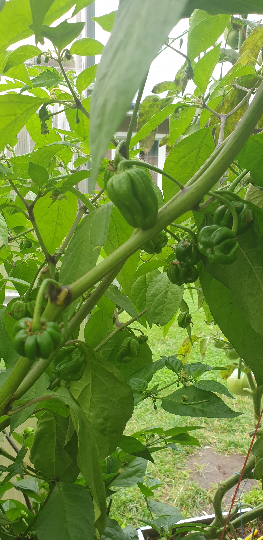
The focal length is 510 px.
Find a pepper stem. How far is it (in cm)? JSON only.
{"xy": [39, 303], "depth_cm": 33.4}
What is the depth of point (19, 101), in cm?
51.3
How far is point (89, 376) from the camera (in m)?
0.514
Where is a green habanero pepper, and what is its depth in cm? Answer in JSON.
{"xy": [134, 197], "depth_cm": 33.9}
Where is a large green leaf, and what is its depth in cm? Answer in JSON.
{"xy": [104, 401], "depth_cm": 50.5}
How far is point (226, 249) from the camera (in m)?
0.394
